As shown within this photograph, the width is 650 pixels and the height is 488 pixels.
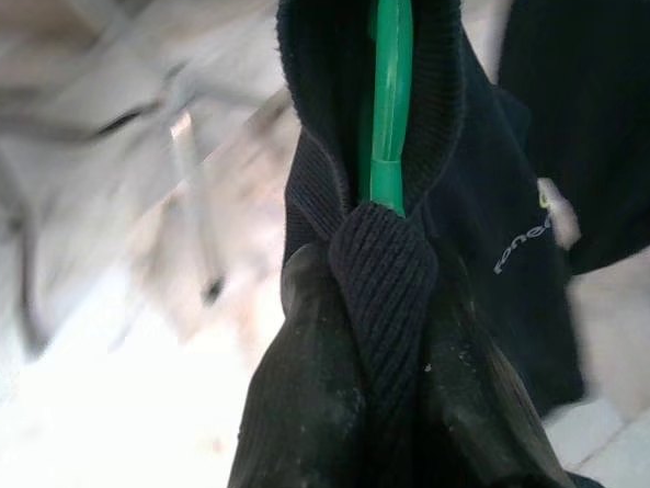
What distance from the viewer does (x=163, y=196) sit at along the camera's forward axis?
2.980 ft

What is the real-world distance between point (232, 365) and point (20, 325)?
1.513 feet

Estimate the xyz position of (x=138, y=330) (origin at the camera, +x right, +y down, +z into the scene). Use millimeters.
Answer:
(-342, 160, 809)

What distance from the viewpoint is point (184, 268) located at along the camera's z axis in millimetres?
836

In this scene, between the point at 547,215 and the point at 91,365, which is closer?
the point at 547,215

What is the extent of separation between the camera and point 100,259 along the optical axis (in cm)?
88.4

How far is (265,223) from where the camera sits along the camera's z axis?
2.721 feet

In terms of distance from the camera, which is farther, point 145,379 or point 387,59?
point 145,379

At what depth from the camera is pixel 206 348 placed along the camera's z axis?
768 mm

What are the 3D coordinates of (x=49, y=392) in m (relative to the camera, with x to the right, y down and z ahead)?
(-0.500, 0.269, 0.800)

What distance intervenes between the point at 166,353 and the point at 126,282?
17.2 centimetres

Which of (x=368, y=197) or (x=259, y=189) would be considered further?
(x=259, y=189)

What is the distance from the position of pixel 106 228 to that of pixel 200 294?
27.1 centimetres

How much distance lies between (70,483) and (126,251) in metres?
0.411

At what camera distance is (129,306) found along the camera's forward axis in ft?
2.727

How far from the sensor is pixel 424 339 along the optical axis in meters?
0.060

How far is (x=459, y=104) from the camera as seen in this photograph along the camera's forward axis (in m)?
0.081
